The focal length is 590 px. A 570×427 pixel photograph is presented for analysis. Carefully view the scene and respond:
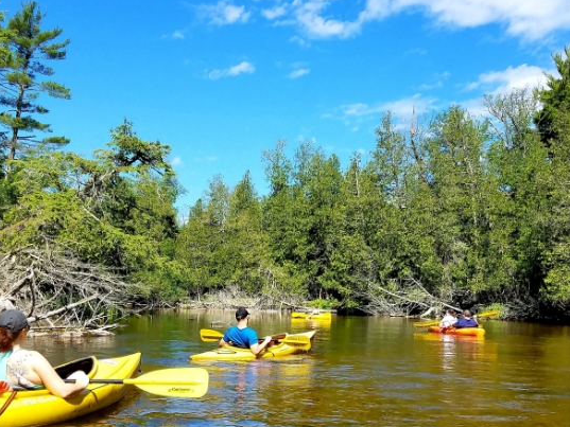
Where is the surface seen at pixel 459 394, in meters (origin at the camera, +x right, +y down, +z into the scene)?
(2.36, 2.48, 8.31)

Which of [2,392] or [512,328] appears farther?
[512,328]

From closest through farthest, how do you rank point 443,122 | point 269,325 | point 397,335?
point 397,335, point 269,325, point 443,122

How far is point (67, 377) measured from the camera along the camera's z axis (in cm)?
630

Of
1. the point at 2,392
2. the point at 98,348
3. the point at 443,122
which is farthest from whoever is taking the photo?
the point at 443,122

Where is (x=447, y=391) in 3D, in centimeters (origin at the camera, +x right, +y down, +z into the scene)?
(226, 250, 852)

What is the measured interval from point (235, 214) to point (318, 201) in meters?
6.54

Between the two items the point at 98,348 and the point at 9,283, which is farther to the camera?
the point at 9,283

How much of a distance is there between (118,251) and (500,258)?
19275 mm

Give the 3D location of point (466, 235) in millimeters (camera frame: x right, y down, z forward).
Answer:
(9981, 1241, 33839)

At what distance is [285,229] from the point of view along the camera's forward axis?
41.7 metres

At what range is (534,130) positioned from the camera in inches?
1684

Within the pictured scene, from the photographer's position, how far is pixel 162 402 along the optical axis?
732 cm

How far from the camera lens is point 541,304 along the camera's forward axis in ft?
91.3

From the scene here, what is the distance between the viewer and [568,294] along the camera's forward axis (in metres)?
24.4

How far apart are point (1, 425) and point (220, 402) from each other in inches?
110

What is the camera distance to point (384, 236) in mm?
35583

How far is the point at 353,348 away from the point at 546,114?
34218 mm

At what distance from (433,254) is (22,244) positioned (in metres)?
23.7

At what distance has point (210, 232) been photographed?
39.8m

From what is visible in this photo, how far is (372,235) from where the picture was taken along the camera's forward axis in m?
36.7

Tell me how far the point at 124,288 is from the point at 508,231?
2069 centimetres

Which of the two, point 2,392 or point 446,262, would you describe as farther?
point 446,262
